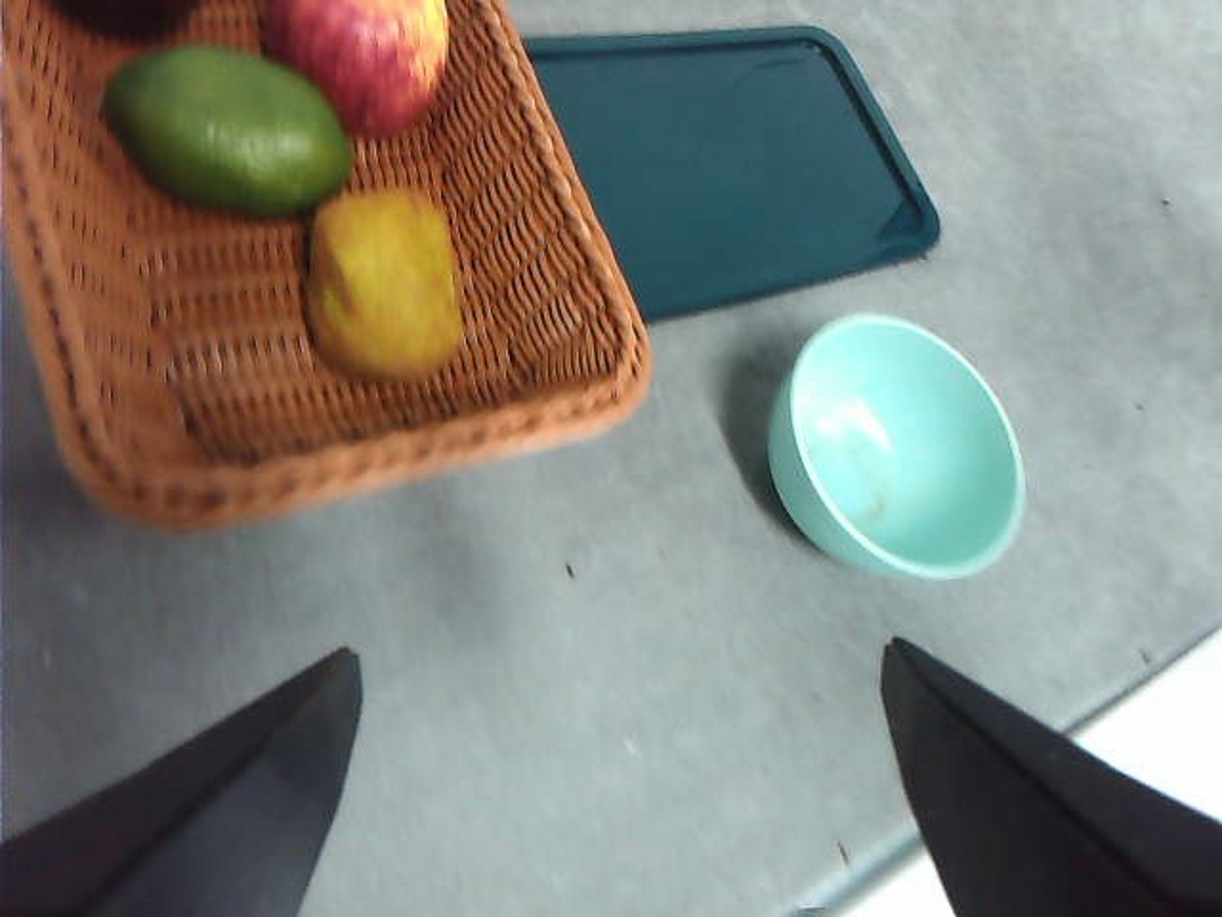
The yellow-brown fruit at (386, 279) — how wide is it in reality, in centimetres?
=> 5.4 cm
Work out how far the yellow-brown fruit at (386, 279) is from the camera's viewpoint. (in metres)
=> 0.307 m
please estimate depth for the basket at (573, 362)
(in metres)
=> 0.346 m
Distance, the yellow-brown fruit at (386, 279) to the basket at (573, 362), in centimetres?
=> 7.9 cm
